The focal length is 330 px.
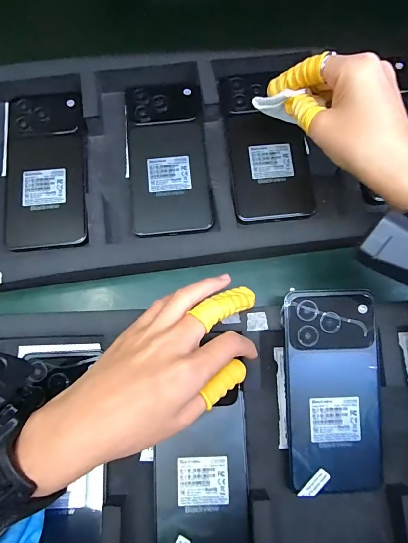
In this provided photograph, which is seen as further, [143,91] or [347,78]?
[143,91]

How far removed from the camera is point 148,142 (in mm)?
336

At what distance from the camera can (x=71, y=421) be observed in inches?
7.60

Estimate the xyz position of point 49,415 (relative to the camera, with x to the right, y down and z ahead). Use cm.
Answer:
(-9.3, 8.7, 19.9)

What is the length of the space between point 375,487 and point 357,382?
0.09m

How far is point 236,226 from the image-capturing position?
29.3 cm

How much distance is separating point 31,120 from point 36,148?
0.03 m

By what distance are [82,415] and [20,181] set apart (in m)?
0.24

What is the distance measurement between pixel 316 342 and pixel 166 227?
0.16 meters

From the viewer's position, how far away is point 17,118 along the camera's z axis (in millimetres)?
335

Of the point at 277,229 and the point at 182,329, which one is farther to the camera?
the point at 277,229

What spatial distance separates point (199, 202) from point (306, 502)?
0.27 m

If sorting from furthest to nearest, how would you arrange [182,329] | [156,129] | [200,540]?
[156,129]
[200,540]
[182,329]

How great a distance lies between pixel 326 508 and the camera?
0.26m

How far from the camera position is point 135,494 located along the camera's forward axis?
0.27m

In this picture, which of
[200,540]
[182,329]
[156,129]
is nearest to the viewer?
[182,329]

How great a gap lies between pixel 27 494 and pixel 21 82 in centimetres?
36.1

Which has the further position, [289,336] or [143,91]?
[143,91]

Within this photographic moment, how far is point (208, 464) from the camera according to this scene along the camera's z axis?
0.27 meters

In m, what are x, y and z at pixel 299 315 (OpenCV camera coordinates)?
(0.078, 0.036, 0.266)

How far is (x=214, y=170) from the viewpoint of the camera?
0.33 m

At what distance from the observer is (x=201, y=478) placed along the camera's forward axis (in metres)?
0.26

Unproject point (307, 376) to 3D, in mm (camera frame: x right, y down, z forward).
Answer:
(85, 86, 266)
